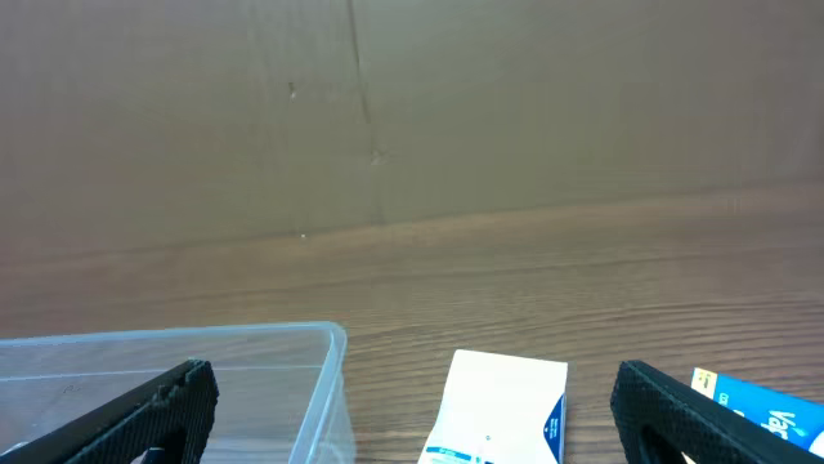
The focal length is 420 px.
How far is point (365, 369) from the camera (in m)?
0.370
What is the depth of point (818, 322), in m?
0.338
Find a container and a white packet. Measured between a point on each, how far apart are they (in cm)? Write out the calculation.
Container: at (281, 414), depth ≈ 31.5 cm
White packet: at (502, 414), depth ≈ 26.1 cm
Difference in the image plane ≈ 15.7 cm
Depth difference = 31.5 − 26.1 = 5.4 cm
Total distance = √(difference in the image plane² + depth difference²) = √(15.7² + 5.4²) = 16.6 cm
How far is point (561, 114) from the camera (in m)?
0.569
